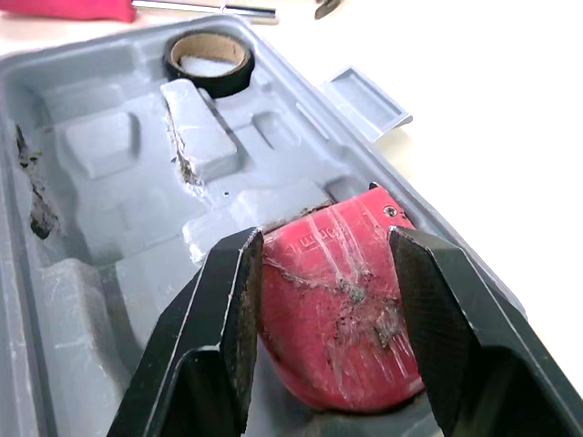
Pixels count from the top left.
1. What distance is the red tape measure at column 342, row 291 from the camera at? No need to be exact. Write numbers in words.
ten centimetres
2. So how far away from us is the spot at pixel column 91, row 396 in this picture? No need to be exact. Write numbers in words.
eight centimetres
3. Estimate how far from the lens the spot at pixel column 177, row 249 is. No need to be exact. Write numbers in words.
twelve centimetres
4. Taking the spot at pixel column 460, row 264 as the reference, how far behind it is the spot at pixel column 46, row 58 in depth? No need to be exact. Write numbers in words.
eight centimetres
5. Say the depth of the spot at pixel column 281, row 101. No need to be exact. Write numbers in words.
seventeen centimetres
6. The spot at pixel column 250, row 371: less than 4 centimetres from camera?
no
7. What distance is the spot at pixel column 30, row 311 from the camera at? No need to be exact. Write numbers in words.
nine centimetres
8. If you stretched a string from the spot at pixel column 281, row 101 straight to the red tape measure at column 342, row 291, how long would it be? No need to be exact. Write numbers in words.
ten centimetres
